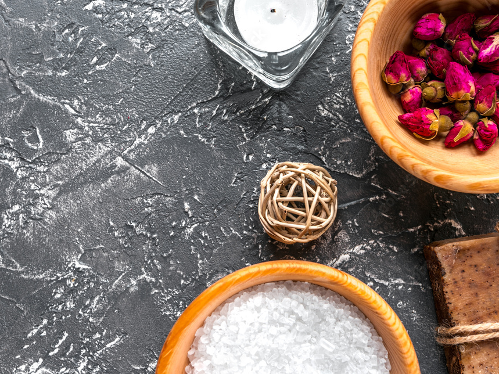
Do you know how wide the pink rose bud at pixel x=424, y=122 is? -> 1.4 cm
Tell me the distance from the viewpoint to the pink rose bud at pixel x=424, y=122. -> 23.9 cm
